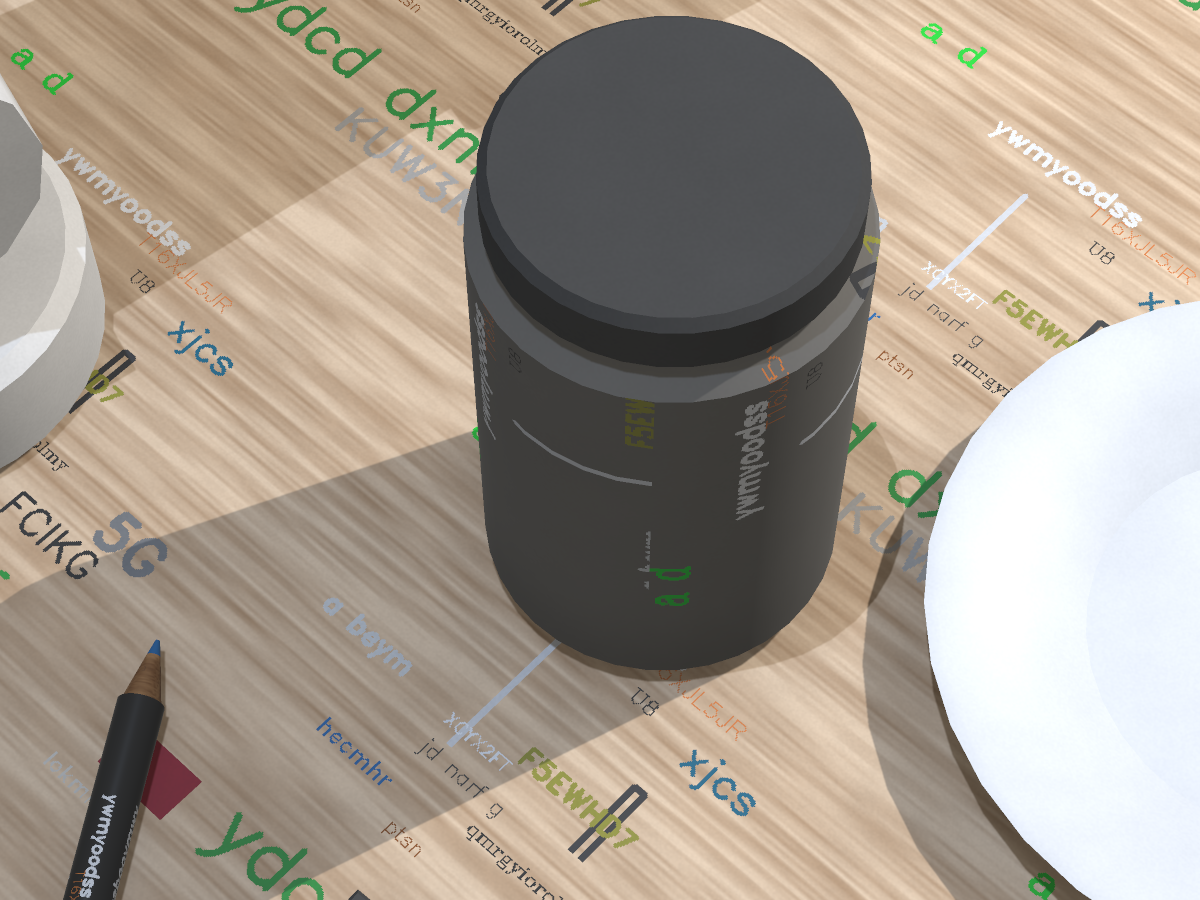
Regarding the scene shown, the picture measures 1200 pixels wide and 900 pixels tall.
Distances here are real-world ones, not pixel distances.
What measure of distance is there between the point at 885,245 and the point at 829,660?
0.373ft

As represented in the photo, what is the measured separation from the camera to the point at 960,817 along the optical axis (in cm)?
56.6

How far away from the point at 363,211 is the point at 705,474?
0.571 feet

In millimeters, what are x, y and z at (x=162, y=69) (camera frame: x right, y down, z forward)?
(-111, -97, 672)

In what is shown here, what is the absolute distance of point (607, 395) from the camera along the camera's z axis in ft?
1.591

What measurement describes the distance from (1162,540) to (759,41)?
0.167m

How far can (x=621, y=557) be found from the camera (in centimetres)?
53.6

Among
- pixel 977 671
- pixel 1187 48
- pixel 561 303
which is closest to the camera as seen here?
pixel 561 303

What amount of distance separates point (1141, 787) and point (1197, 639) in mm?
40

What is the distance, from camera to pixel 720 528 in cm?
52.6

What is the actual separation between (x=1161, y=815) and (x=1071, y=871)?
0.091 ft

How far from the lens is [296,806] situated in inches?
22.35

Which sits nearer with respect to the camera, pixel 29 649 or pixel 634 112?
pixel 634 112

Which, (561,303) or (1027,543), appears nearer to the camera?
(561,303)

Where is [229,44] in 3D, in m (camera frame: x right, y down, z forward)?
(-0.095, -0.104, 0.676)

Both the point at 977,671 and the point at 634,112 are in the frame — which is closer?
the point at 634,112

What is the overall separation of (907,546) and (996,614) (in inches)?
1.24

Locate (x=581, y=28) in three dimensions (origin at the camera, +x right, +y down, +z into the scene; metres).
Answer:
(-0.005, -0.108, 0.678)

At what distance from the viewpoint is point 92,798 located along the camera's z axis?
1.835ft

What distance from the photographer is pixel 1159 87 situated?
0.668 metres

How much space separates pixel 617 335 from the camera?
473 mm

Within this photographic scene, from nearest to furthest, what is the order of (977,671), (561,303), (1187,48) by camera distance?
(561,303) → (977,671) → (1187,48)

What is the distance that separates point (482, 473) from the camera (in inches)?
22.44
